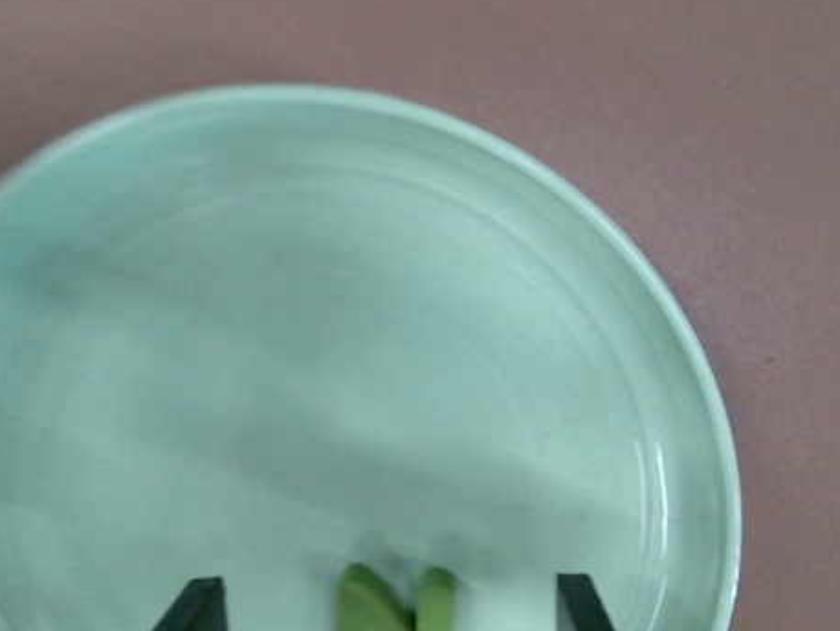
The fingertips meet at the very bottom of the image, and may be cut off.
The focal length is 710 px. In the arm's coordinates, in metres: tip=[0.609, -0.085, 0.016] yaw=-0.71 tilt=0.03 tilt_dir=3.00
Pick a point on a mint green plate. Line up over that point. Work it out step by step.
Mint green plate: pixel (305, 358)
Going straight down, the gripper lands at: (394, 573)
Gap right in the image ≈ -0.021 m
Gap up in the image ≈ 0.055 m
Image right, in the arm's axes = (cos(yaw), sin(yaw)) = (cos(-0.71), sin(-0.71)) = (0.758, -0.652)
Image up, in the arm's axes = (-sin(yaw), cos(yaw)) = (0.652, 0.758)
Move = gap right · image right + gap up · image up = -0.021 · (0.758, -0.652) + 0.055 · (0.652, 0.758) = (0.020, 0.055) m
Target = tip + move = (0.609, -0.085) + (0.020, 0.055) = (0.629, -0.030) m
Length of the move = √(0.020² + 0.055²) = 0.059 m
Lined up to begin with (within 0.02 m)? 0.059 ≥ 0.02, so no
